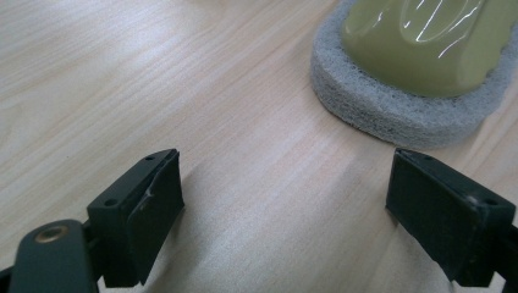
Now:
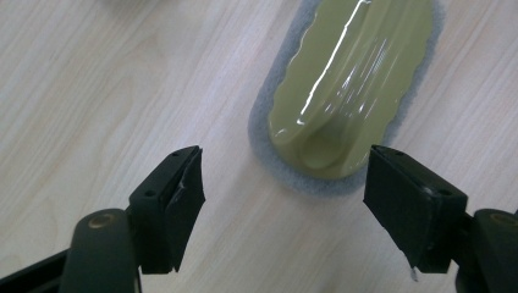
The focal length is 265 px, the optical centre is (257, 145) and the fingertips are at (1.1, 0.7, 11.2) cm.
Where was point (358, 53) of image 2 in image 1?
out of view
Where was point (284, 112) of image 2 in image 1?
[366, 8]
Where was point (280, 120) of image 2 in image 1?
[362, 16]
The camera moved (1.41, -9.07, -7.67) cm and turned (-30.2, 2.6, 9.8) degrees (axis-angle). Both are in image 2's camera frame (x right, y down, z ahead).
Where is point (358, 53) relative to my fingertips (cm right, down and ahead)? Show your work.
Match in image 1: out of view, so can't triangulate
Estimated depth ≈ 13.1 cm
Right of the camera = (x - centre x) × depth / focal length = (358 - 257) × 13.1 / 265 = 5.0 cm
Down from the camera = (y - centre y) × depth / focal length = (53 - 145) × 13.1 / 265 = -4.5 cm
From the fingertips = (right, down, depth) - fingertips = (5.0, -4.5, 13.1) - (1.1, 0.7, 11.2) = (3.9, -5.2, 1.9) cm
Between the fingers? no
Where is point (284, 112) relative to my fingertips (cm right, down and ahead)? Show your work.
Match in image 1: (366, 8)
Lens distortion: small
Corrected for the turn = (366, 8) rotated by (30.2, -2.6, -9.8) degrees = (363, -298)
Parallax in y = -298 - 112 = -410 px
Pixels from centre = -298 - 145 = -443 px
Depth = (focal length × move down - pixels from centre × move ahead) / parallax = (265 × (-9.07) - (-443) × (-7.67)) / (-410) = (-2403.55 - 3397.81) / (-410) = -5801.36 / (-410) = 14.1 cm
Right of the camera = (x - centre x) × depth / focal length = (284 - 257) × 14.1 / 265 = 1.4 cm
Down from the camera = (y - centre y) × depth / focal length = (112 - 145) × 14.1 / 265 = -1.8 cm
From the fingertips = (right, down, depth) - fingertips = (1.4, -1.8, 14.1) - (1.1, 0.7, 11.2) = (0.3, -2.5, 2.9) cm
Between the fingers? no
